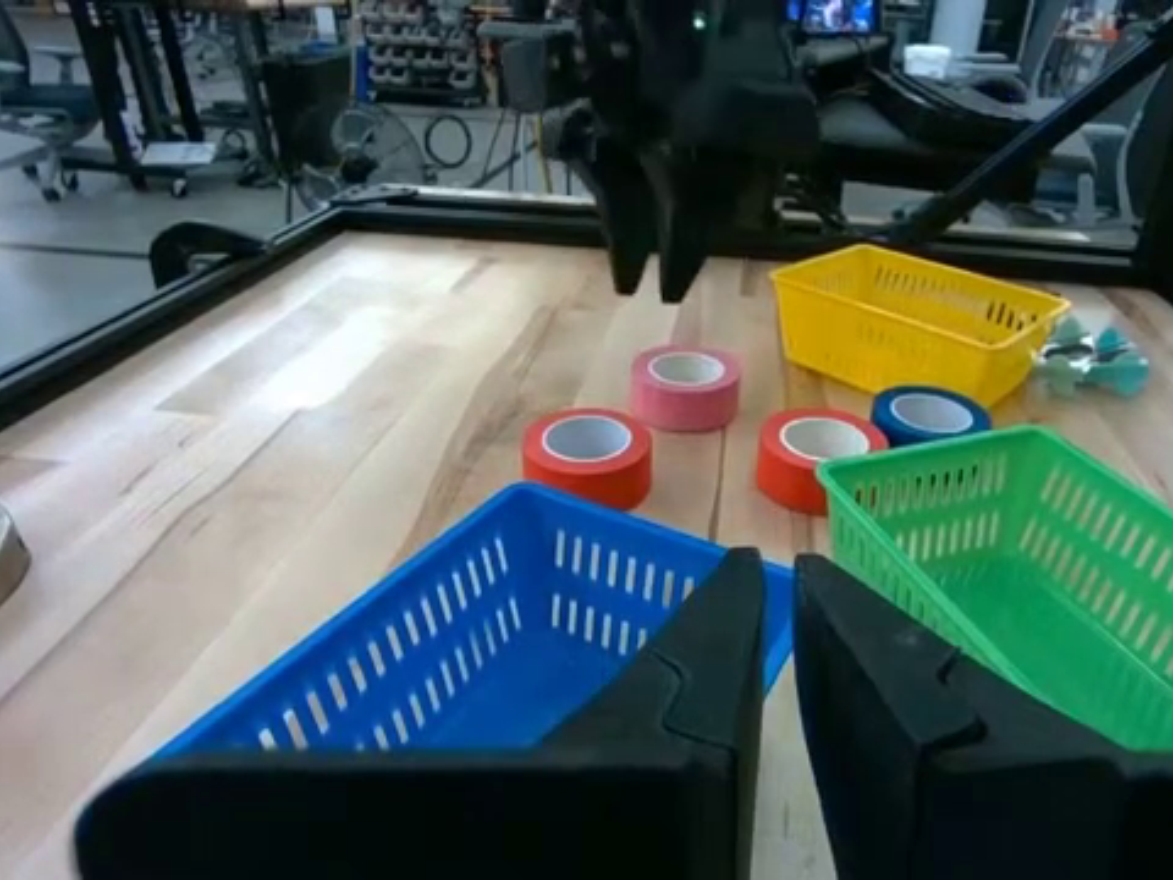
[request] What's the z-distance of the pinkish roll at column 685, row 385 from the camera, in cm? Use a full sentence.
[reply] The camera sees the pinkish roll at column 685, row 385 at a depth of 44.1 centimetres.
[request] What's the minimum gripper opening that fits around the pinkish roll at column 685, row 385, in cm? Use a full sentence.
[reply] A gripper closing on the pinkish roll at column 685, row 385 needs an opening of about 6.1 centimetres.
